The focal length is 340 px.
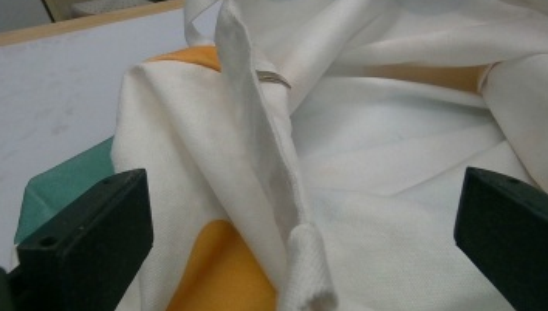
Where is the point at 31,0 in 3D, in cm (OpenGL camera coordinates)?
(-80.2, 51.2, -109.6)

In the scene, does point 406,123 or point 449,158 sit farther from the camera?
point 406,123

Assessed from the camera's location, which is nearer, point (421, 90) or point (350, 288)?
point (350, 288)

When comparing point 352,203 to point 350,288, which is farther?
point 352,203

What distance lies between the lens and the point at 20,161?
0.740ft

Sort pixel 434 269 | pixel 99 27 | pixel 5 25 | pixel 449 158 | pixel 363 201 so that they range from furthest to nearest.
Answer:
pixel 5 25
pixel 99 27
pixel 449 158
pixel 363 201
pixel 434 269

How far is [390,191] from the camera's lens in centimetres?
20.2

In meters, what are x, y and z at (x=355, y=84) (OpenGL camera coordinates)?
(0.062, 0.054, -0.259)

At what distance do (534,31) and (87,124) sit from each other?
0.31 m

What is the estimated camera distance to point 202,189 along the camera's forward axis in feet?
0.52

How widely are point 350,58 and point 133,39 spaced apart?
0.23m

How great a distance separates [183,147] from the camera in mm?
162

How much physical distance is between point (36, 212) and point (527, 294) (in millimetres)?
185

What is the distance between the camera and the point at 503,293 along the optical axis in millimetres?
79

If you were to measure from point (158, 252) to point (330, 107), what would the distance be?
176mm

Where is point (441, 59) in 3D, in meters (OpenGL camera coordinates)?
(0.121, 0.069, -0.245)

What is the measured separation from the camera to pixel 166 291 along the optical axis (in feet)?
0.40

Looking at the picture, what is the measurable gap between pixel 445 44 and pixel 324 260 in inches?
8.83

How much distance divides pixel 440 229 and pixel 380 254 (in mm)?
29

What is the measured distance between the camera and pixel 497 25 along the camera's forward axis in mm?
226

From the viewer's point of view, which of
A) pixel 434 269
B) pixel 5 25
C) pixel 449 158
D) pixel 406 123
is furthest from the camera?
pixel 5 25

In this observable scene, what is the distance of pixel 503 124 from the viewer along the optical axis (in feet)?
0.73

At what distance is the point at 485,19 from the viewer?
0.25 m
